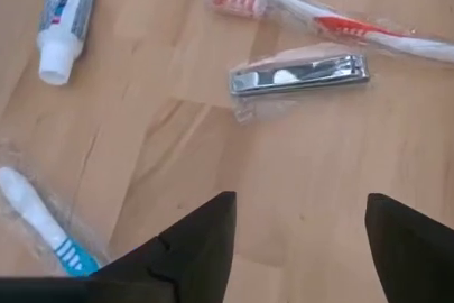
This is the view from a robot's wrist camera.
[request] Which piece, left or right, would the blue-white toothbrush located at (36,219) land in if the picture were sliced top to bottom at a point between the red toothbrush located at (344,23) and the blue-white toothbrush located at (36,219)?
[reply] Left.
[request] Looking from the camera, should the label 'the wrapped nail clipper is on the right of the toothpaste tube' be rejected?
[reply] No.
[request] If each object's y is its pixel distance from the top edge of the image, which is farther from zero, the wrapped nail clipper or the blue-white toothbrush located at (36,219)?
[reply] The blue-white toothbrush.
[request] If this photo is mirrored horizontally, which side of the blue-white toothbrush located at (36,219) will the red toothbrush located at (344,23) be on, right or left?
[reply] Left.
[request] Moving sideways at a steady speed, the toothpaste tube would exit the picture quickest by heading which way, right or left?
[reply] Left.
[request] If you cut the picture in two and binned the half with the wrapped nail clipper, which half, left or right, did you bin?
[reply] Right.
